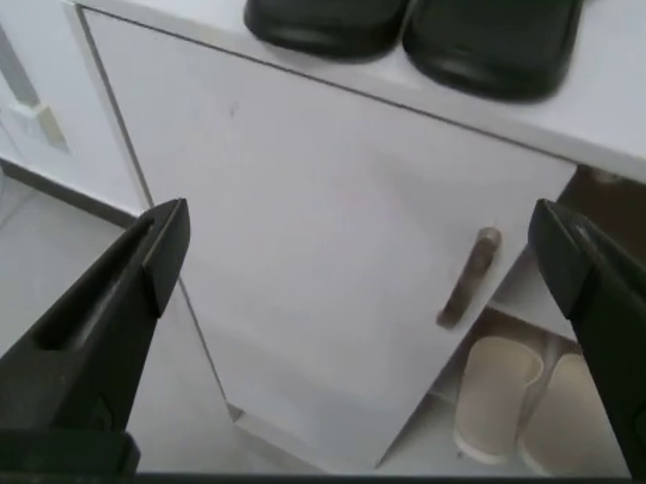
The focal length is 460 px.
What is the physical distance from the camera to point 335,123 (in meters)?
0.239

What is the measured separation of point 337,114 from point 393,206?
0.063 metres

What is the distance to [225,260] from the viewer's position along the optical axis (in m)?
0.396

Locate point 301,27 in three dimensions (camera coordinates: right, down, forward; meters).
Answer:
(-0.009, -0.096, 0.205)

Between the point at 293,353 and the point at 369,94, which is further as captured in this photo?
the point at 293,353

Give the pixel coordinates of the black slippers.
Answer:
(418, 18)

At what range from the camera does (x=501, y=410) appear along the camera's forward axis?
0.527 m

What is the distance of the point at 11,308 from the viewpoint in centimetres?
99.5

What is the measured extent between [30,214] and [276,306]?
0.977 meters

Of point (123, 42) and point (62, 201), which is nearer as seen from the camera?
point (123, 42)

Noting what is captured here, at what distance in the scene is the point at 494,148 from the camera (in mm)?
212

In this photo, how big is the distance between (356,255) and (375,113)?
114 millimetres

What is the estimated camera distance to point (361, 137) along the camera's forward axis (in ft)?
0.783

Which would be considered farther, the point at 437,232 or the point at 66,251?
the point at 66,251

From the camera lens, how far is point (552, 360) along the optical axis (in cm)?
56.8

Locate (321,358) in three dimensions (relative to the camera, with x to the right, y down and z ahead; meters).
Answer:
(-0.001, 0.116, 0.463)

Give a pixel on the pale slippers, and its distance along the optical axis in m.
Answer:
(501, 398), 0.537 m

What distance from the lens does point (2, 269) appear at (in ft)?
3.433

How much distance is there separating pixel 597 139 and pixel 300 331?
0.312 meters
